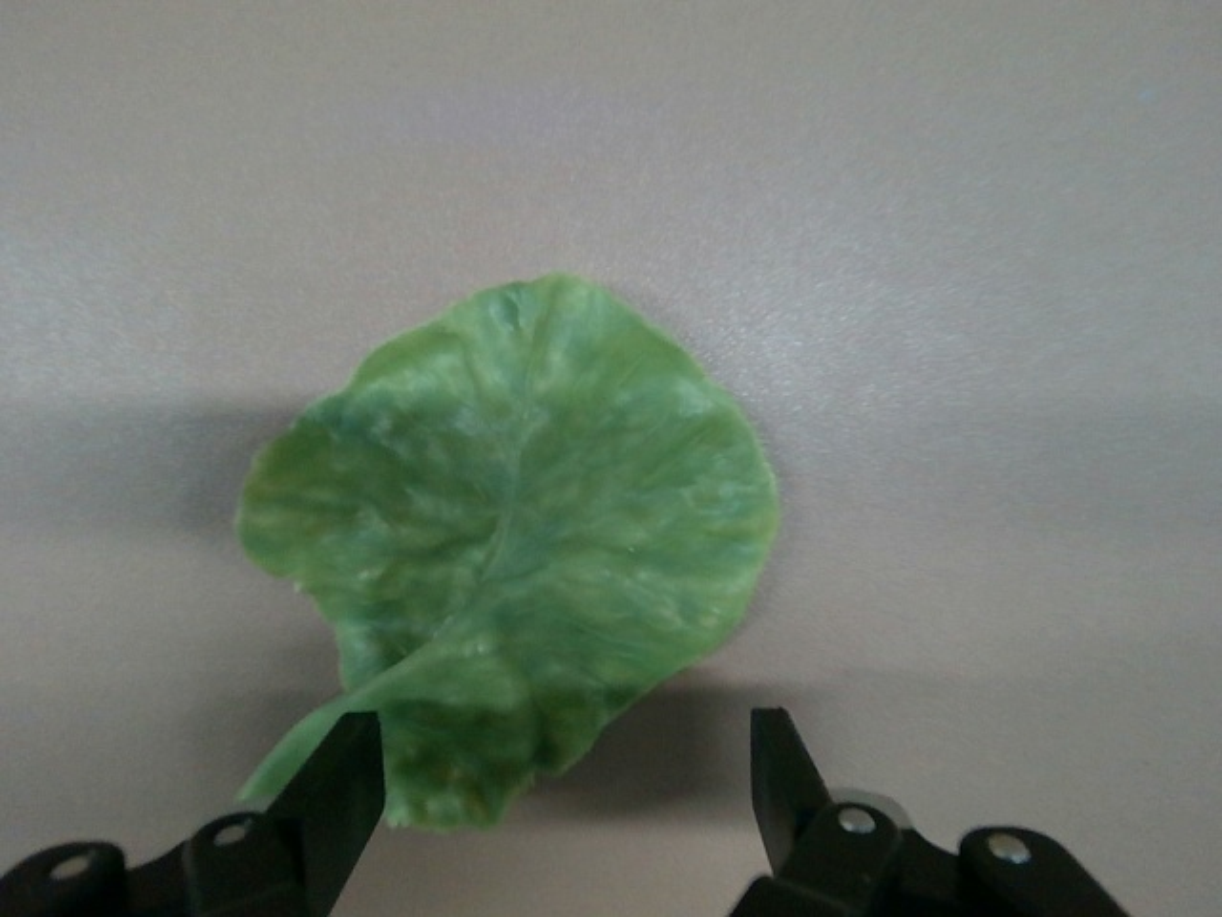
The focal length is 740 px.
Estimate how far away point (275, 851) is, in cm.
10.5
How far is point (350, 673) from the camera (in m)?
0.169
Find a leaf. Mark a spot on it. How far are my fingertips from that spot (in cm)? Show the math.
Where the fingertips would meet: at (566, 730), depth ≈ 16.4 cm
Leaf: at (524, 516), depth ≈ 16.9 cm
Ahead = object depth - fingertip depth = 16.9 - 16.4 = 0.5 cm
Right of the fingertips ≈ -1.0 cm
Down from the fingertips ≈ -4.7 cm
Distance = √(ahead² + right² + down²) = √(0.5² + (-1.0)² + (-4.7)²) = 4.8 cm
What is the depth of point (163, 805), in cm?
17.6
